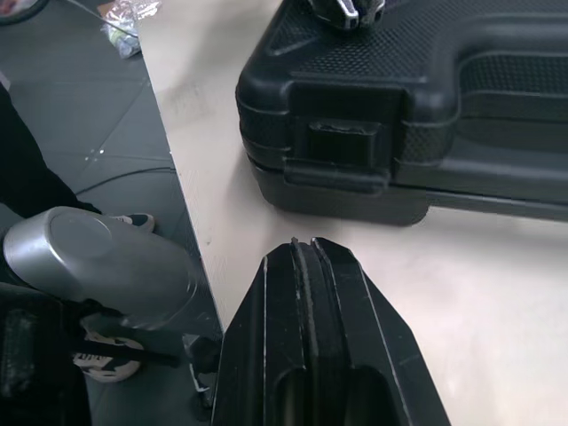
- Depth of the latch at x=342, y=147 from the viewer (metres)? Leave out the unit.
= 0.116
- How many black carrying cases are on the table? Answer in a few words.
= One black case
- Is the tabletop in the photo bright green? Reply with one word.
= No
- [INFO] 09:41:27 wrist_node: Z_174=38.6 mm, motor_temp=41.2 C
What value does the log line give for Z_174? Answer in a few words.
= 38.6 mm
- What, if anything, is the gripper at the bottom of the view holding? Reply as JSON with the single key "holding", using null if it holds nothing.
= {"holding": null}
